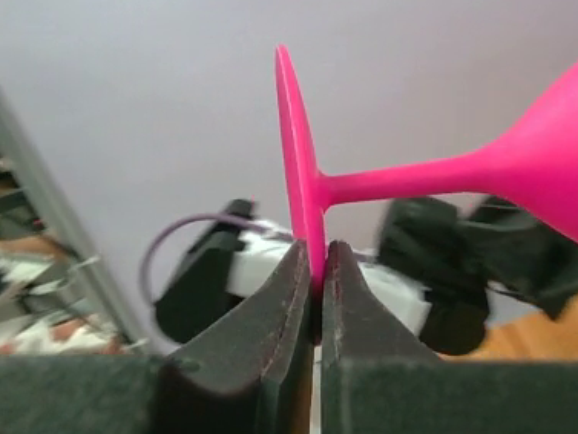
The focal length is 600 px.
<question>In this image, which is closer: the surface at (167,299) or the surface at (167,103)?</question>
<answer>the surface at (167,299)</answer>
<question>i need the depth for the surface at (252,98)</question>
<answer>around 0.832 m</answer>
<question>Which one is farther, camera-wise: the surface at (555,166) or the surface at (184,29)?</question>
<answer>the surface at (184,29)</answer>
